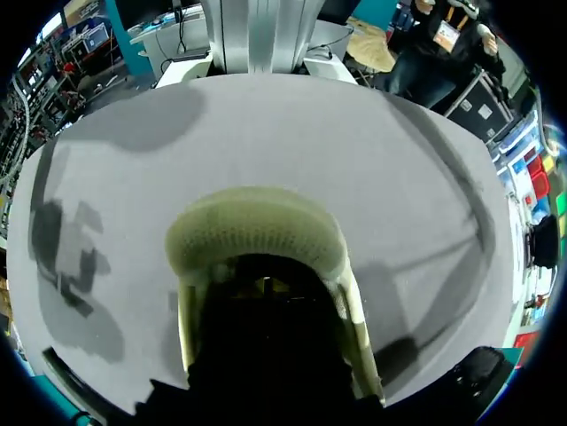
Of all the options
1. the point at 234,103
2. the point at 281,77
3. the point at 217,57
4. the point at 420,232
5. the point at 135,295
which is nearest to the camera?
the point at 135,295

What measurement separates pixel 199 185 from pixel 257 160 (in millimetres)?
59

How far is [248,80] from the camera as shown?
0.217 metres

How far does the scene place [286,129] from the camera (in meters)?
0.190

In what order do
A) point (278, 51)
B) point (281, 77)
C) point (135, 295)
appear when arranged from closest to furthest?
point (135, 295) < point (281, 77) < point (278, 51)

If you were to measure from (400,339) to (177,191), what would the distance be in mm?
270

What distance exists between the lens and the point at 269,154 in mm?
177

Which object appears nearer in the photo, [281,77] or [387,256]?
[387,256]

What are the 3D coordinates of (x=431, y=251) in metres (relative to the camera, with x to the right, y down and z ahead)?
(0.183, 0.046, 0.162)

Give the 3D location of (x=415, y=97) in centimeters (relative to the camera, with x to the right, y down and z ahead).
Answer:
(80.0, -66.2, 69.9)

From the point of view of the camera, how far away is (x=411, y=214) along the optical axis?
17.4 cm

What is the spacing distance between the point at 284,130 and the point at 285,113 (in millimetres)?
30

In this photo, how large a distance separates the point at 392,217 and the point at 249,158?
0.158 meters

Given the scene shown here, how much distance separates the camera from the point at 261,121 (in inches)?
7.53

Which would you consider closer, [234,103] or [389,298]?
[389,298]

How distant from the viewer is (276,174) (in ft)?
0.561

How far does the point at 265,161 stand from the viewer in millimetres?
174

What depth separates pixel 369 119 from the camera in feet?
0.704

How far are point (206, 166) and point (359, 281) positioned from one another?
0.577 ft

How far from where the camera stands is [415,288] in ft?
0.483

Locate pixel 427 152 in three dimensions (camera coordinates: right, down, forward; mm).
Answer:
(238, -95, 214)

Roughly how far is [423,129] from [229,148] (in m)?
0.323

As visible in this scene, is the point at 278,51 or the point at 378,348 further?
the point at 278,51
